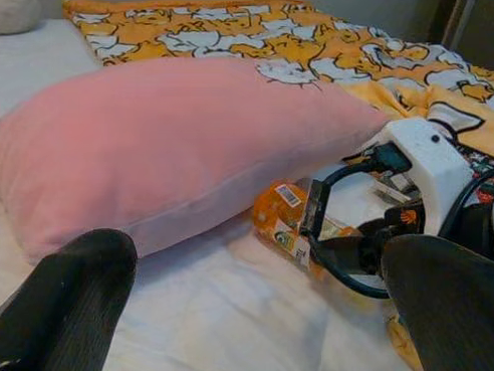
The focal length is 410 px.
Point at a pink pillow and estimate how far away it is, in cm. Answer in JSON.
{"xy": [156, 149], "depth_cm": 32.9}
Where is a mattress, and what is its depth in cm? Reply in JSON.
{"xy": [236, 353], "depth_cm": 31.4}
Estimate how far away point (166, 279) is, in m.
0.364
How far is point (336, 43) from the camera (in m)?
0.976
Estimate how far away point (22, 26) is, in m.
0.940
